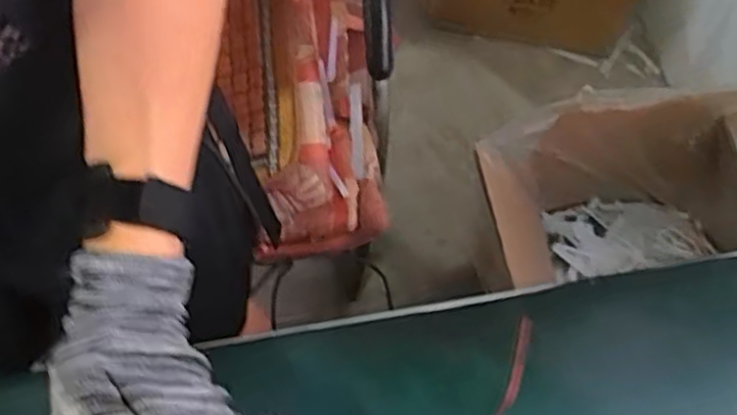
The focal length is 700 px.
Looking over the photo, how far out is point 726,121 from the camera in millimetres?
1023

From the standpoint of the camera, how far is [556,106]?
102.1cm

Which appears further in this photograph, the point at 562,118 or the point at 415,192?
the point at 415,192

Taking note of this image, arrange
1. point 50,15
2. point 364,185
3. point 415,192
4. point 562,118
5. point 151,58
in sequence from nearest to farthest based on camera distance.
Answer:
point 151,58 → point 50,15 → point 364,185 → point 562,118 → point 415,192

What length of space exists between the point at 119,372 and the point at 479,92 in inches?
46.70

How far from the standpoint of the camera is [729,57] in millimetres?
1352

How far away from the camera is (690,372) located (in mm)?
495

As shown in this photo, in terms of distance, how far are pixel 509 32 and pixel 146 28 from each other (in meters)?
1.19

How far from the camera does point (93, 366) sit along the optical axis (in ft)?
0.87

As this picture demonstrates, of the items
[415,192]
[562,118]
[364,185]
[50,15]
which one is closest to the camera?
[50,15]

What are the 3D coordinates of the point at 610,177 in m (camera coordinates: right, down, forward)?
(0.358, -0.039, 1.101)

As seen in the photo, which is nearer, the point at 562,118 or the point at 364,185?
the point at 364,185

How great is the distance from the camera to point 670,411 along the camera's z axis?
0.48m

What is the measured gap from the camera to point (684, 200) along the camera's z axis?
1180mm

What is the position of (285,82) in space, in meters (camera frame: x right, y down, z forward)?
(-0.093, -0.133, 0.785)

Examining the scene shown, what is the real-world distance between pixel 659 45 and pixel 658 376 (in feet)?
3.68

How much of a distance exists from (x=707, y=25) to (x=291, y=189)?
98.8 centimetres

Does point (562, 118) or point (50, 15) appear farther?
point (562, 118)

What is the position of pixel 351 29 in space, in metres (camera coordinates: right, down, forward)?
(-0.025, -0.213, 0.896)

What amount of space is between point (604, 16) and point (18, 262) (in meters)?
1.14

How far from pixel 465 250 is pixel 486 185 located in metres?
0.35

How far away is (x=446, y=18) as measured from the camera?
1482mm

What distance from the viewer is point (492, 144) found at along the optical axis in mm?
964
